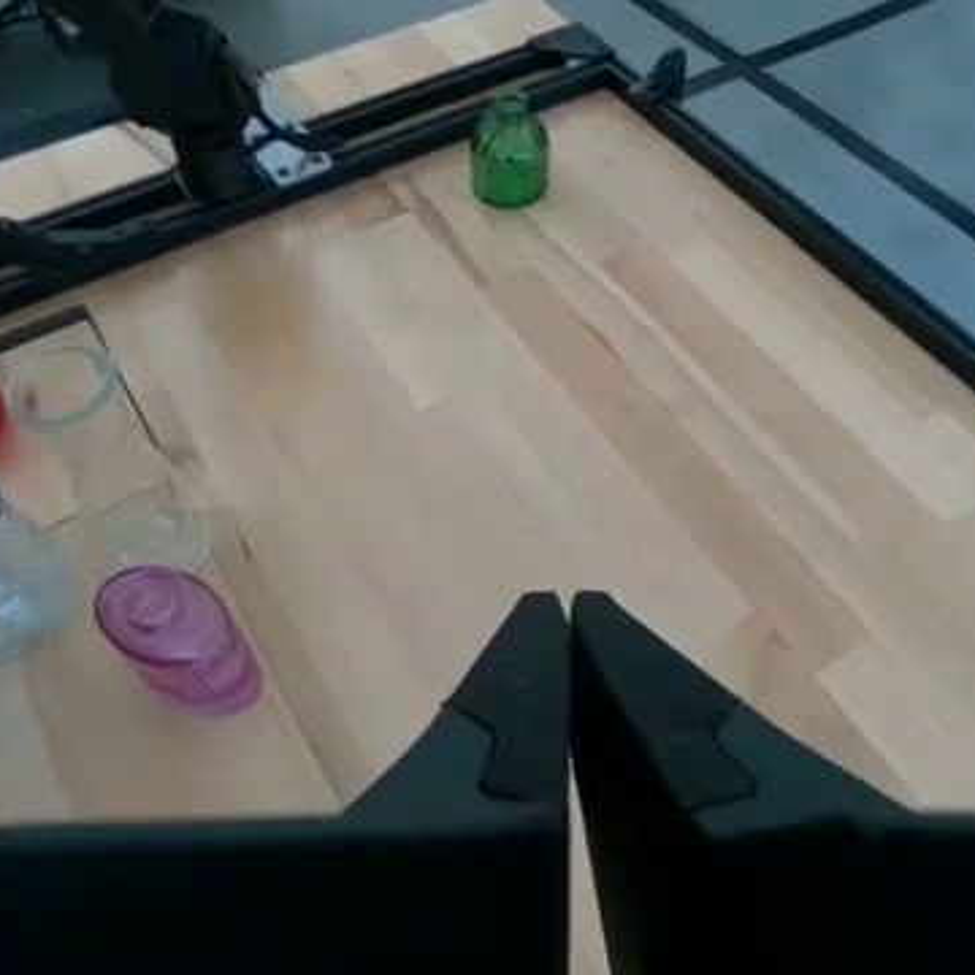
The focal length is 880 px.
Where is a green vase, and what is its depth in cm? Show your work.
Position in the image: (510, 139)
Edges: (510, 96), (510, 207)
Size in the image = 207 − 96 = 111 px
Physical size ≈ 8.4 cm
Depth = focal length × physical size / size in the image = 880 × 8.4 / 111 = 66.6 cm
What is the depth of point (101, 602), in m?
0.40
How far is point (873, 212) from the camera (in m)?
2.03
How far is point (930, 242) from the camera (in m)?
1.97
